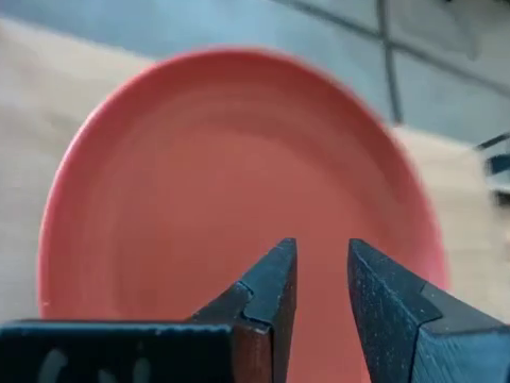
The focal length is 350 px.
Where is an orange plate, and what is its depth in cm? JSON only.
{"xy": [233, 155], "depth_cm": 18.8}
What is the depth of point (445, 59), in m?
2.288
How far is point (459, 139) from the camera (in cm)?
207.9
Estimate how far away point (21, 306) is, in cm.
14.6
